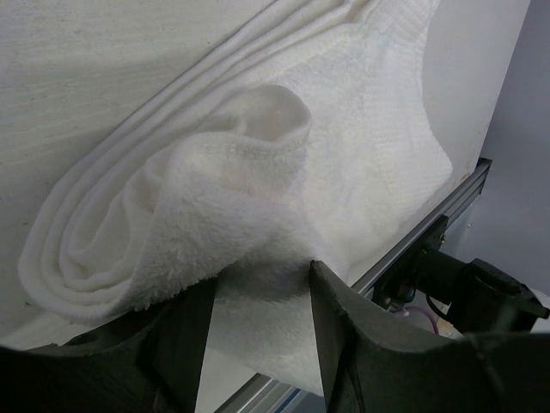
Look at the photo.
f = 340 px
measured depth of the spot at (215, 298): 14.4cm.
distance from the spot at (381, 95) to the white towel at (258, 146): 12.5cm.
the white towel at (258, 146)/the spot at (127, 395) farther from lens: The white towel at (258, 146).
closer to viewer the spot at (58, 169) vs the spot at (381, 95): The spot at (58, 169).
